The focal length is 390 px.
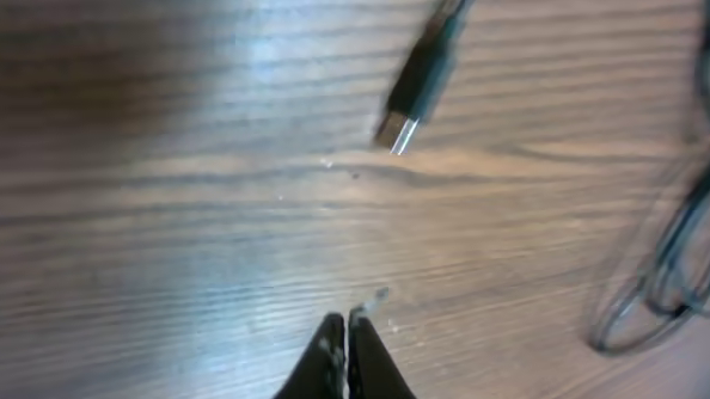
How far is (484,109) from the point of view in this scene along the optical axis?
0.158 metres

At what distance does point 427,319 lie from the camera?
0.614 feet

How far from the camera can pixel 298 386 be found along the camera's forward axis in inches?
2.37

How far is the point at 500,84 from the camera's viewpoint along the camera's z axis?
15.7 centimetres

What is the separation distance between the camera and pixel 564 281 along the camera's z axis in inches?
8.66

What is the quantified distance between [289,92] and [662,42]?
0.184m

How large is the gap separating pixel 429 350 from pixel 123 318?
0.453ft

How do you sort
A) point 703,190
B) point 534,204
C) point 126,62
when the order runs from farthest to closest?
1. point 703,190
2. point 534,204
3. point 126,62

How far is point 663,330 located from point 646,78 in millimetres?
207

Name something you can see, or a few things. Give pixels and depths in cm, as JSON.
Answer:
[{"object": "silver-tipped plug", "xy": [416, 91], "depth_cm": 14.2}]

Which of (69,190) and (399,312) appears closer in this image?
(69,190)

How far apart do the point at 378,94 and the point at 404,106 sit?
0.039ft

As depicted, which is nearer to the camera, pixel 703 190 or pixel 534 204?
pixel 534 204

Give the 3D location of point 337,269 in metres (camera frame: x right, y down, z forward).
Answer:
(-0.007, 0.028, 0.157)

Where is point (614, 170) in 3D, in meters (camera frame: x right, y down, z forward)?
(0.137, -0.015, 0.204)

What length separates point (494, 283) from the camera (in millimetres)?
197

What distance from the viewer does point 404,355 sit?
0.190 m

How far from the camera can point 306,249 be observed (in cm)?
14.8
